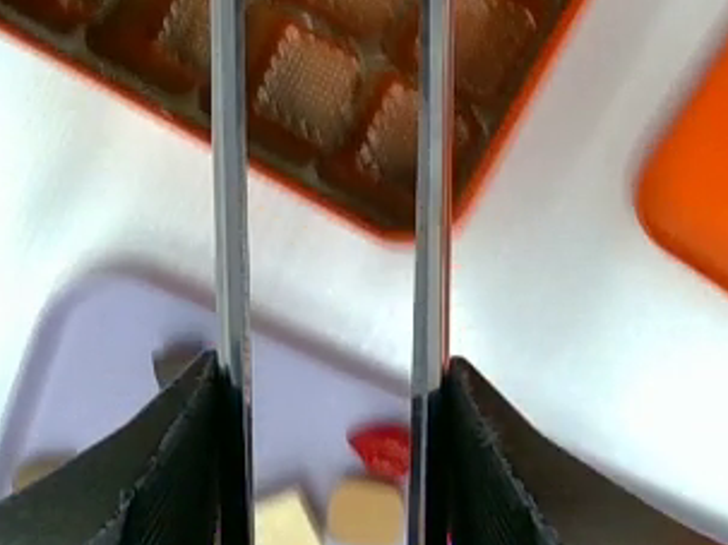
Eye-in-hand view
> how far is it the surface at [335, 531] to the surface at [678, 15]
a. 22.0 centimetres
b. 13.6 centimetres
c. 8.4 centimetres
a
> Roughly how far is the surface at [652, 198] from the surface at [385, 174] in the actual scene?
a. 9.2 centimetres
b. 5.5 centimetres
a
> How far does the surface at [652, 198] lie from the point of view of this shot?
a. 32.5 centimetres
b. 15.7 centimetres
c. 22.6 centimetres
a
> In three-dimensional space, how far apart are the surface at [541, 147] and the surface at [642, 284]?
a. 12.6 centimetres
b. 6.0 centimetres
b
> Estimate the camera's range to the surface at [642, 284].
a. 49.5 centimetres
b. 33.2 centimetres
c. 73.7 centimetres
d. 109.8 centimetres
b
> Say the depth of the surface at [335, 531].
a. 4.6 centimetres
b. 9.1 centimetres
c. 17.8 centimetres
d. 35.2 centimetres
d
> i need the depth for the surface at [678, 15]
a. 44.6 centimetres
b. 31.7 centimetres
b
